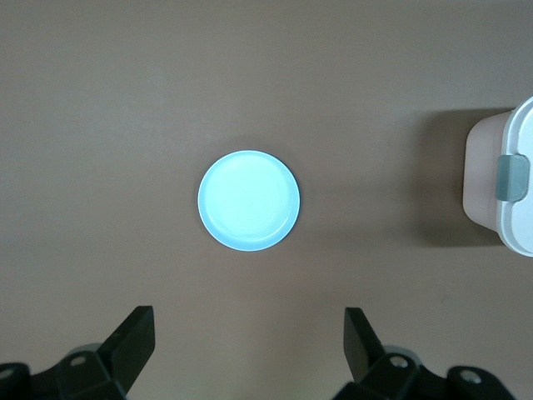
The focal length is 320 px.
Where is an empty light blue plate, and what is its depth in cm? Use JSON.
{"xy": [249, 201], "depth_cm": 60.5}
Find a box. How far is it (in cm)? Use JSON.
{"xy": [516, 167], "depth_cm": 44.3}
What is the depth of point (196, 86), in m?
0.576
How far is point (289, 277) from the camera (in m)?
0.632
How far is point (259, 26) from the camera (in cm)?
56.0
